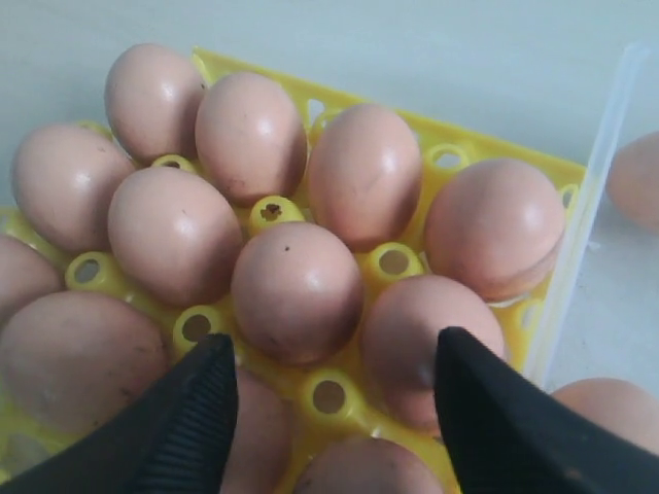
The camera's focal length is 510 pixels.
Sideways move to line up with the yellow tray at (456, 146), please. Report lengths in millimeters.
Answer:
Around 47 millimetres right.
Sideways move to line up with the brown egg at (495, 220), please. Report lengths in millimeters.
Answer:
Around 47 millimetres right.
Distance the end effector must still advance to draw level with the yellow tray in millimeters?
Answer:
Still 85 millimetres.
